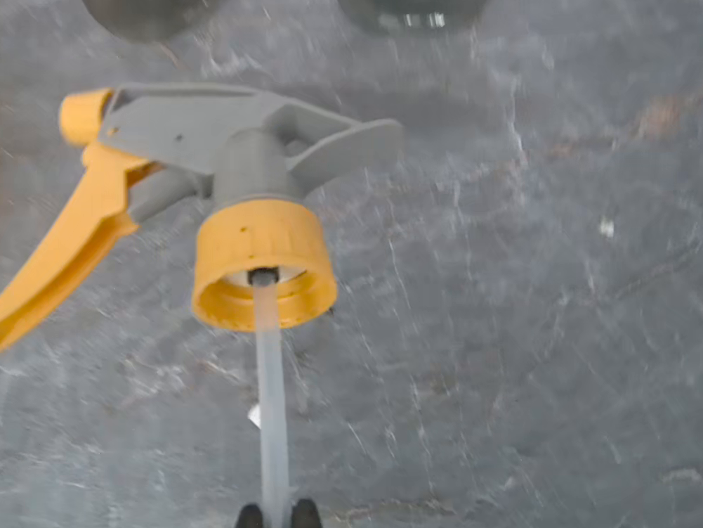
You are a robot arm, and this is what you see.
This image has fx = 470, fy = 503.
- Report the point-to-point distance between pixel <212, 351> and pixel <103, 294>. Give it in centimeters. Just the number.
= 6.1
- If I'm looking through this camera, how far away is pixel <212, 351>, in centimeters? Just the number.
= 20.3
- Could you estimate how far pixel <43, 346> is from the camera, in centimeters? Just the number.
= 20.1
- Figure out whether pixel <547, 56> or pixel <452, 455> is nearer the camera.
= pixel <452, 455>
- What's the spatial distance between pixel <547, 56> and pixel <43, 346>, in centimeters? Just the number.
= 27.2
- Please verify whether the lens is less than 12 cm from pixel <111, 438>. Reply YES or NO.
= NO
